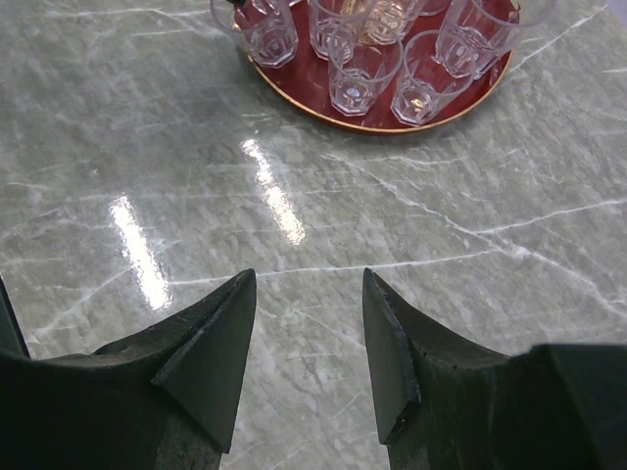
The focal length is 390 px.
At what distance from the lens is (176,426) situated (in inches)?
2.84

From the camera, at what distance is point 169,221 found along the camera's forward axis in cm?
34.9

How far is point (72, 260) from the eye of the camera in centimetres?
33.4

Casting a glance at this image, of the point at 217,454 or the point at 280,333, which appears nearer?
the point at 217,454

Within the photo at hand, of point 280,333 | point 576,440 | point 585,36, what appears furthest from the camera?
point 585,36

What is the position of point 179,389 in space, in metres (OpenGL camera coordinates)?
(-0.027, -0.030, -0.073)

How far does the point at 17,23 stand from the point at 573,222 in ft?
1.940

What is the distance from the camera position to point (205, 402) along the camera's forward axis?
8.8 cm

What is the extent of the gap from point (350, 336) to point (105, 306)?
8.39 inches

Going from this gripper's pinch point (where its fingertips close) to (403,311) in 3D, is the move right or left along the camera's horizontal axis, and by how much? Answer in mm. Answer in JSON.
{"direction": "right", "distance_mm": 27}

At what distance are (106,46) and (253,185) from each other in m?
0.209

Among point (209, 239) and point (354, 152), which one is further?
point (354, 152)

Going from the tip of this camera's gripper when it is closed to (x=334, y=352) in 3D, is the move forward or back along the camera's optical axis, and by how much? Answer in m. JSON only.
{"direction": "forward", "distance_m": 0.188}

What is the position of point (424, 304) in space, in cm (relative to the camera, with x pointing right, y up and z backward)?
(9.5, -6.6, -35.5)

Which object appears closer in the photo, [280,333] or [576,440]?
[576,440]

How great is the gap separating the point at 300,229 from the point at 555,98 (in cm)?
31.9

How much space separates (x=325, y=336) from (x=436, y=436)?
0.284m

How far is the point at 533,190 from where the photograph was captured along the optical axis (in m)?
0.391

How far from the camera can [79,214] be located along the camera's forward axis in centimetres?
34.3

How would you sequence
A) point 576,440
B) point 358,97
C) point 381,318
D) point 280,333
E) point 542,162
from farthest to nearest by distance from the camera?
point 542,162, point 358,97, point 280,333, point 381,318, point 576,440

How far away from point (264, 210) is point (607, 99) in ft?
1.312

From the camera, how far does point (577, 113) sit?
1.371ft

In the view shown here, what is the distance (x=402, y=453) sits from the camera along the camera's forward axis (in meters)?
0.076

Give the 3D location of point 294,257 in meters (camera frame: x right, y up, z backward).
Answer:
(-0.024, -0.022, -0.353)

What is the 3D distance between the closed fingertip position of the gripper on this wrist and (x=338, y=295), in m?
0.204

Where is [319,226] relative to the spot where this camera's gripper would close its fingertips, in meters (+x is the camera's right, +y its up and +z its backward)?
(0.004, 0.024, -0.212)

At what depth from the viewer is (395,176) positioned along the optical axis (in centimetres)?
38.0
